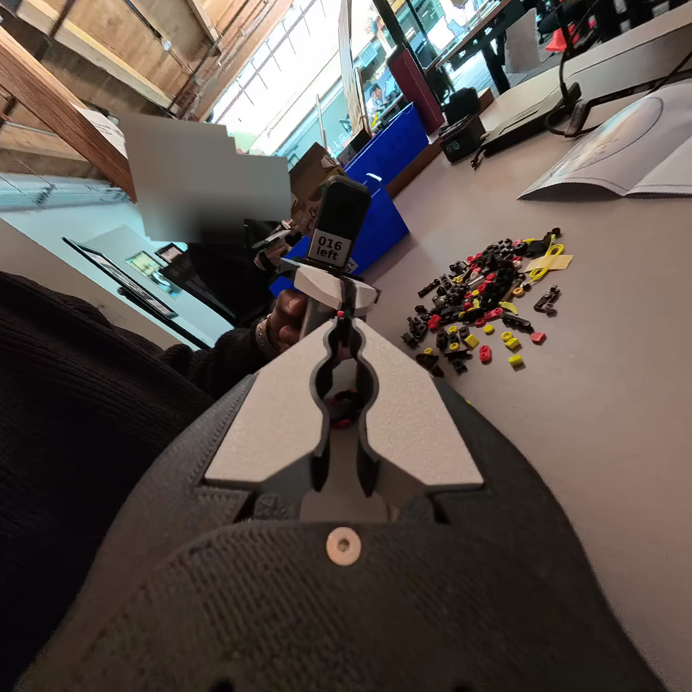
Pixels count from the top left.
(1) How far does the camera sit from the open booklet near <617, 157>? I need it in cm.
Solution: 24.9 centimeters
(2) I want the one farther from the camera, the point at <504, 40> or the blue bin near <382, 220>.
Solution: The point at <504, 40>
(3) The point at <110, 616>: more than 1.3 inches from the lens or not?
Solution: Yes
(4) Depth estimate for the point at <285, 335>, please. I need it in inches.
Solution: 10.8 inches
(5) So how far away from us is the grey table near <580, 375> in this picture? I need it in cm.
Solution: 17.4 centimeters
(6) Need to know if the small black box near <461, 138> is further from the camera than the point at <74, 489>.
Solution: Yes
